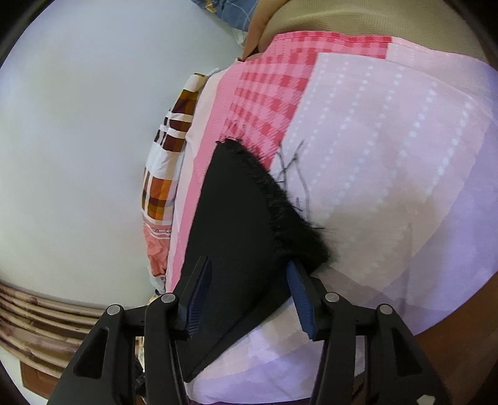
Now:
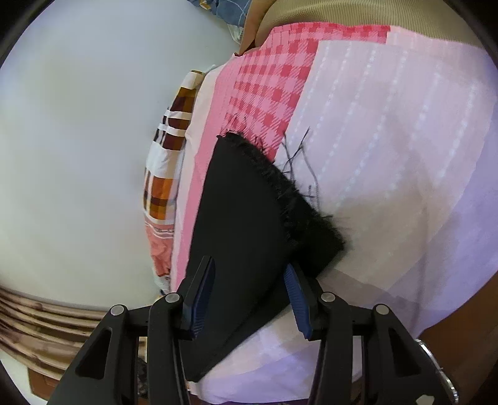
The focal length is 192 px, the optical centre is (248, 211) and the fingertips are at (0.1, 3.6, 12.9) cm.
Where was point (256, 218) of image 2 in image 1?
[250, 224]
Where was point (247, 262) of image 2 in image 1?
[241, 265]
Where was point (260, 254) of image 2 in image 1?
[253, 258]
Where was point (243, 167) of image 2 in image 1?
[240, 174]
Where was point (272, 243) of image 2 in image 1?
[264, 249]
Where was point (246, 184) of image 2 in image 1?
[242, 191]
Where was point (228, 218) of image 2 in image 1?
[224, 222]
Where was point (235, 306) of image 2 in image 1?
[229, 306]
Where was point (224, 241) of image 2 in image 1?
[220, 245]
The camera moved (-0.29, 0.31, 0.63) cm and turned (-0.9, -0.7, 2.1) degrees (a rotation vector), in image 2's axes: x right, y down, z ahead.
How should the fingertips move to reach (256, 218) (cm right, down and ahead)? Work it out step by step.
Match in image 1: (250, 224)
Lens distortion: small
With the camera's turn undone = (250, 224) rotated by (0.9, 0.7, -2.1) degrees = (253, 221)
Shift in x = 253 - 256 = -3 px, too small to triangulate
Depth ~ 15.5 cm
Right of the camera = (x - centre x) * depth / focal length = (256 - 248) * 15.5 / 192 = 0.6 cm
Down from the camera = (y - centre y) * depth / focal length = (218 - 211) * 15.5 / 192 = 0.6 cm
From the fingertips = (right, down, depth) - fingertips = (0.6, 0.6, 15.5) - (0.1, 3.6, 12.9) = (0.5, -3.0, 2.6) cm
Between the fingers? no
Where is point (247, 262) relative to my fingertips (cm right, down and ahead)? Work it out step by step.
Match in image 1: (241, 265)
Lens distortion: small
With the camera's turn undone = (241, 265) rotated by (0.9, 0.7, -2.1) degrees = (245, 262)
Shift in x = 245 - 247 = -2 px, too small to triangulate
Depth ~ 16.4 cm
Right of the camera = (x - centre x) * depth / focal length = (247 - 248) * 16.4 / 192 = -0.1 cm
Down from the camera = (y - centre y) * depth / focal length = (262 - 211) * 16.4 / 192 = 4.4 cm
From the fingertips = (right, down, depth) - fingertips = (-0.1, 4.4, 16.4) - (0.1, 3.6, 12.9) = (-0.2, 0.8, 3.5) cm
Between the fingers? no
